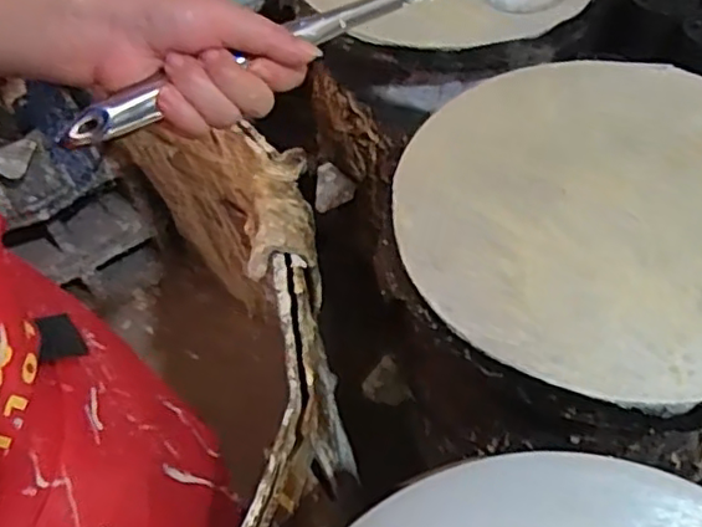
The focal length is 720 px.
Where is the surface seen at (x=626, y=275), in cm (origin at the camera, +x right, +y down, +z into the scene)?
(22.3, 0.9, 57.2)

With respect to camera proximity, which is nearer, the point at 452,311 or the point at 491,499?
the point at 491,499

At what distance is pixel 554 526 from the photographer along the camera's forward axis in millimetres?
451

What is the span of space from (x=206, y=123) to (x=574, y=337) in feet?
1.045

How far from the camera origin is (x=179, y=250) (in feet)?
5.472

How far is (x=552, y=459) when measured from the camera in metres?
0.480

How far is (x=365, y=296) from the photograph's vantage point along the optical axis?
50.00 inches

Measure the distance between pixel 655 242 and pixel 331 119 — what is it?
0.519 m

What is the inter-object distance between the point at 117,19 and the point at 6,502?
26.8cm

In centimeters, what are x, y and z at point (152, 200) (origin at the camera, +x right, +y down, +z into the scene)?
(-41.4, -13.2, 152.9)

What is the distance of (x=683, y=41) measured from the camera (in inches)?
40.21

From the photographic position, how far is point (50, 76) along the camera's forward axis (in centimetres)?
38.3

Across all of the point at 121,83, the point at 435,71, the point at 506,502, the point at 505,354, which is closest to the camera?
the point at 121,83

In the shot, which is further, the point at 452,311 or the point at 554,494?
the point at 452,311

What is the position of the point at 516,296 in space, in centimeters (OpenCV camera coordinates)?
(13.3, 2.6, 57.3)

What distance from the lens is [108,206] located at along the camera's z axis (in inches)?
62.19

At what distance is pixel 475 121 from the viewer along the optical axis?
2.281 ft

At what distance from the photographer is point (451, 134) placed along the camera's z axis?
2.234ft

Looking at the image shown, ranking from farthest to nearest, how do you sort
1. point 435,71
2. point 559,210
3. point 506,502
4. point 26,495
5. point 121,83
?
point 435,71, point 559,210, point 506,502, point 26,495, point 121,83

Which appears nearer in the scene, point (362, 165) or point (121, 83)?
point (121, 83)

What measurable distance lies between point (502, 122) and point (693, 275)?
0.235 metres

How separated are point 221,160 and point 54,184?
0.473 meters

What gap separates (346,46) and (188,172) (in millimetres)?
466
